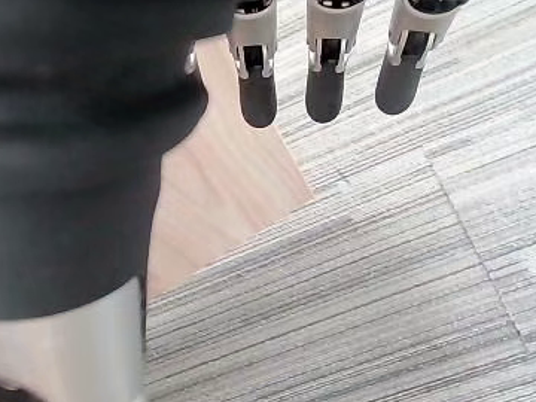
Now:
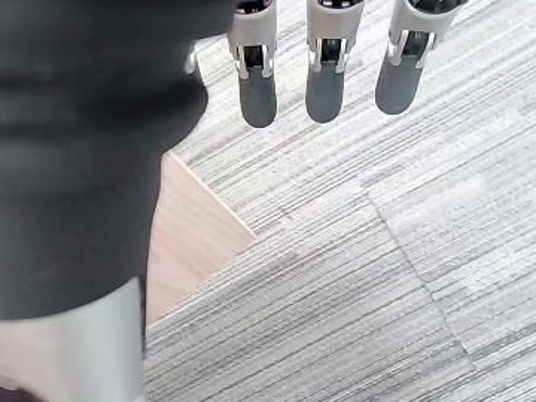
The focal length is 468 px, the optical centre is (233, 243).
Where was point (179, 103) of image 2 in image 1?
on the gripper
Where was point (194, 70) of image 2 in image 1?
on the gripper
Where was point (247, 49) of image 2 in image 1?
on the gripper
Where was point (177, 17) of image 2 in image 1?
on the gripper
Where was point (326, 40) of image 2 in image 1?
on the gripper
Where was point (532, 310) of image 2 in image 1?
out of view
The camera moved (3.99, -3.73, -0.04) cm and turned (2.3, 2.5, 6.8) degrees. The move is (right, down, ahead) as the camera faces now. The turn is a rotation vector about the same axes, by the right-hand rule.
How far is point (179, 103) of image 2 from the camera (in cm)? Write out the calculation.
Same point in image 1: it moves with the camera, so can't triangulate
Depth: about 5.9 cm
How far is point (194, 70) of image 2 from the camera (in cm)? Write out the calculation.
Same point in image 1: it moves with the camera, so can't triangulate
Depth: about 6.5 cm
